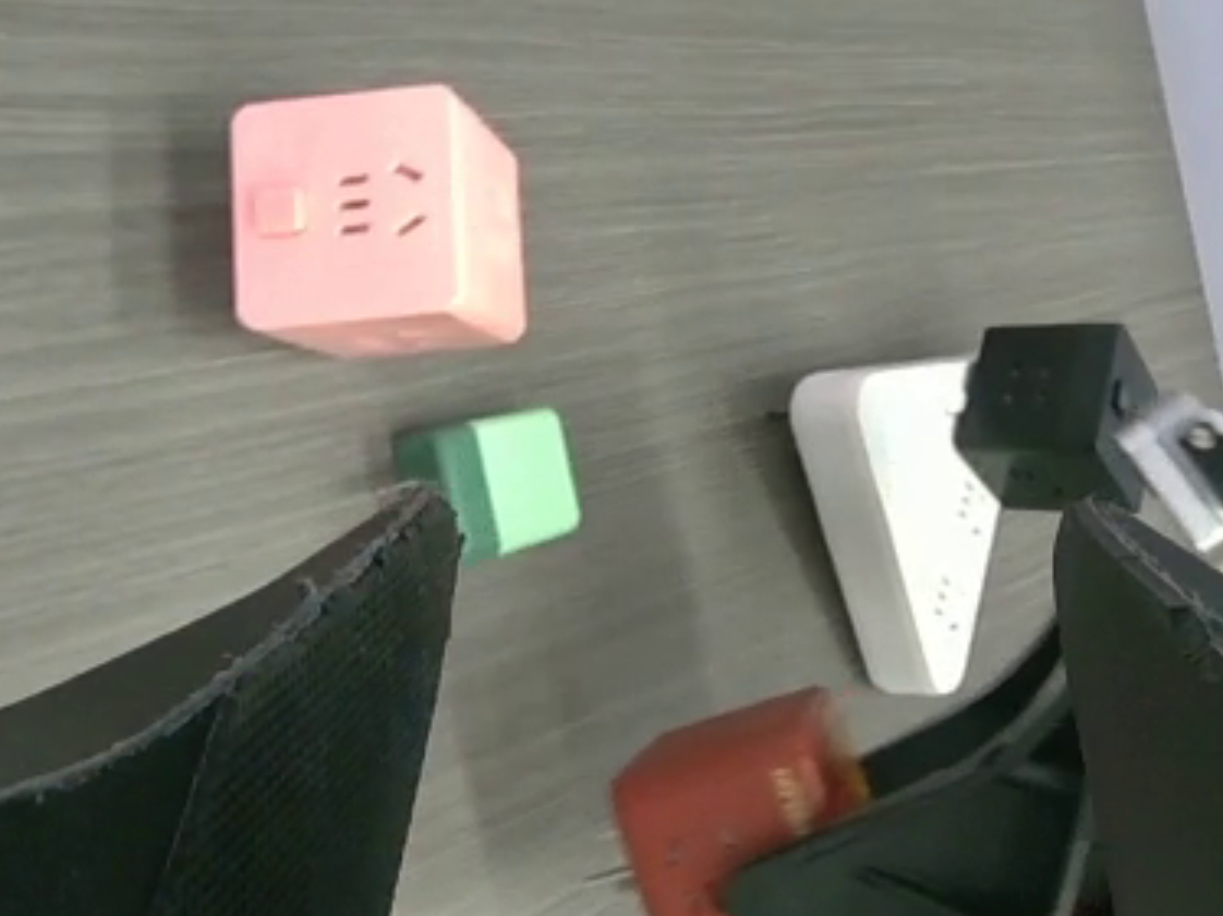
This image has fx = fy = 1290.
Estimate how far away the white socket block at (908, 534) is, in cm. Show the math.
Actual size ≈ 12.8 cm
Edges: (873, 368), (941, 691)
Apparent size = sqrt((941 - 873)^2 + (691 - 368)^2) = 330 px
Depth = focal length * actual size / apparent size = 1290 * 12.8 / 330 = 50.0 cm
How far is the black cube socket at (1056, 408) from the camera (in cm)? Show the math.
Actual size ≈ 7.3 cm
Edges: (1056, 325), (1056, 508)
Apparent size = 508 - 325 = 183 px
Depth = focal length * actual size / apparent size = 1290 * 7.3 / 183 = 51.5 cm
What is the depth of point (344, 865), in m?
0.111
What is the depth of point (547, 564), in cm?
41.8
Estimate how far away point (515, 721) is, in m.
0.401
